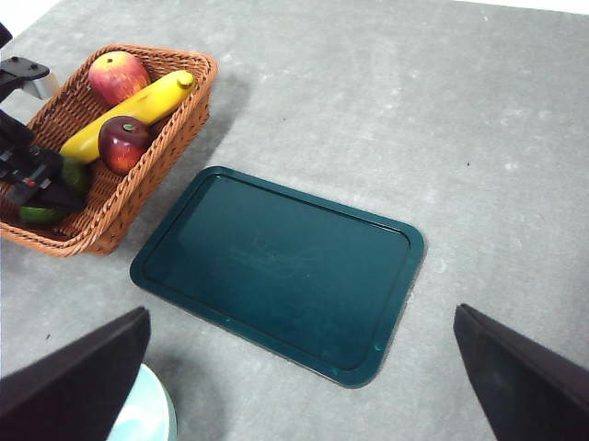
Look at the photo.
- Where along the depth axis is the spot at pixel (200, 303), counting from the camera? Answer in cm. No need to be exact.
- That's 40 cm.
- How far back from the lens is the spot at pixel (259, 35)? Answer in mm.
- 632 mm.
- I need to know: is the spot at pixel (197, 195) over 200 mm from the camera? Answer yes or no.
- Yes.
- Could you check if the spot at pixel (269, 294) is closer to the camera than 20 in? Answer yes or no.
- Yes.
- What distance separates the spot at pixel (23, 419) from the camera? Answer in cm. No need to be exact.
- Its depth is about 7 cm.
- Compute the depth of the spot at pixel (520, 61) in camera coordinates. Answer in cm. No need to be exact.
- 51 cm.
